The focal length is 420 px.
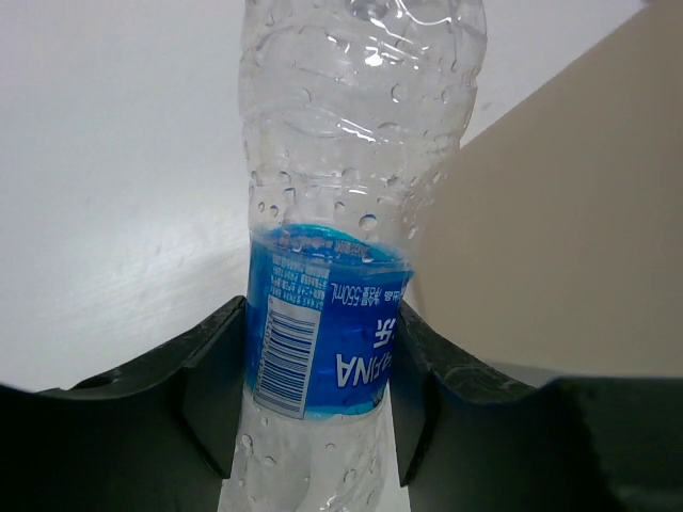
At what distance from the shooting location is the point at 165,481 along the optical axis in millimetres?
73

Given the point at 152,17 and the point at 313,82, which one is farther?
the point at 152,17

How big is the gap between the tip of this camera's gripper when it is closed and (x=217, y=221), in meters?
0.20

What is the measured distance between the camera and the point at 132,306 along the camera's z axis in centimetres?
29.6

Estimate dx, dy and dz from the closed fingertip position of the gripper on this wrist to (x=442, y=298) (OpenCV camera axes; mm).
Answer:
(101, 17, 219)

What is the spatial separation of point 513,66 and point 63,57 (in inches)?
15.11

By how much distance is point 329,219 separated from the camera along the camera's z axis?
120 mm

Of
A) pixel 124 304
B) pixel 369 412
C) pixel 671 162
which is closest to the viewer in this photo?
pixel 369 412

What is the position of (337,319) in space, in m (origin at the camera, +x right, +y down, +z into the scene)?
(0.001, 0.015, 0.103)

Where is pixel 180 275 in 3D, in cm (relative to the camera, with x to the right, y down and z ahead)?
(-11.3, 1.2, 31.0)

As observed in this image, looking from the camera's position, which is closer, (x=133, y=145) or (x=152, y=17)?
(x=133, y=145)

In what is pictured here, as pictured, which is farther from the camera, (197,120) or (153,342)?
(197,120)

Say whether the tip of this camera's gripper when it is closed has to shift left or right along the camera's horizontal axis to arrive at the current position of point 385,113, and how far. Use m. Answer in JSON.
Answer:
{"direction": "right", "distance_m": 0.021}

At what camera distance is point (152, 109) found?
1.057 feet

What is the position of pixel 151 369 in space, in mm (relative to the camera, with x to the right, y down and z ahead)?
(-36, 22, 82)

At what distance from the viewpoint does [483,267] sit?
351 millimetres

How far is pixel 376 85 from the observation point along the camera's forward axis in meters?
0.13

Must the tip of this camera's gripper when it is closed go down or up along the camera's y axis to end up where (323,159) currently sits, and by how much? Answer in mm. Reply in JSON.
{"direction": "up", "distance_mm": 46}

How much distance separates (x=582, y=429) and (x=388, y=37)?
0.13 meters

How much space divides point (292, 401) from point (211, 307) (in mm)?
220

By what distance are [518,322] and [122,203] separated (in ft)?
1.08

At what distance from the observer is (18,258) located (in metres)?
0.28

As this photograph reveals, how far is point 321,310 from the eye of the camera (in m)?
0.10

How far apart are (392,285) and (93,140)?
289 mm

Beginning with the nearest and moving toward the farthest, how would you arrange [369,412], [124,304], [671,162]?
[369,412] < [124,304] < [671,162]

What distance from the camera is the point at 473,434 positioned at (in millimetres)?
52

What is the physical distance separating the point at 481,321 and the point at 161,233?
0.27 metres
